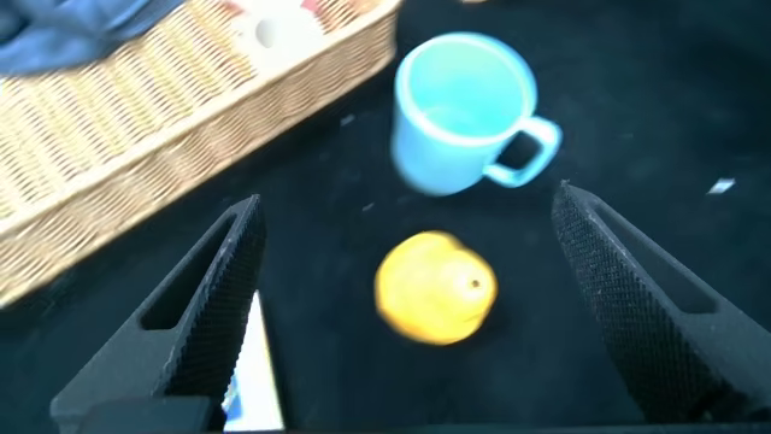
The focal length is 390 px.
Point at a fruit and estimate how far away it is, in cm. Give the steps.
Location: (436, 289)
Edge pixels: (386, 255), (480, 325)
Size in pixels = √((480 - 386)² + (325 - 255)²) = 117 px
Physical size ≈ 7.1 cm
Depth = focal length × physical size / size in pixels = 390 × 7.1 / 117 = 23.7 cm
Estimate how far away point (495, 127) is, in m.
0.27
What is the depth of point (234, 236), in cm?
9.8
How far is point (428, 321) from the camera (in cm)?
22.8
